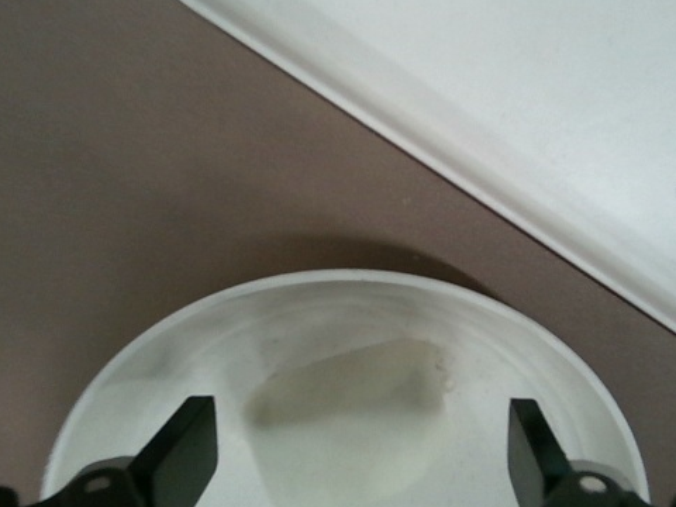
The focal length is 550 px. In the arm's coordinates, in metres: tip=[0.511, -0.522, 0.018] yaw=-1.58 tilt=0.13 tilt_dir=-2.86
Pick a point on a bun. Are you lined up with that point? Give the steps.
Bun: pixel (349, 427)
Spot straight below the gripper: (363, 401)
Error right in the picture ≈ -0.005 m
Error up in the picture ≈ -0.010 m
Picture right, in the arm's axes = (cos(yaw), sin(yaw)) = (cos(-1.58), sin(-1.58)) = (-0.009, -1.000)
Picture up, in the arm's axes = (-sin(yaw), cos(yaw)) = (1.000, -0.009)
Move = error right × picture right + error up × picture up = -0.005 × (-0.009, -1.000) + (-0.010) × (1.000, -0.009) = (-0.010, 0.005) m
New position = tip + move = (0.511, -0.522) + (-0.010, 0.005) = (0.501, -0.517) m
Length of the move = √((-0.010)² + 0.005²) = 0.011 m
Lined up (within 0.02 m)? 0.011 < 0.02, so yes
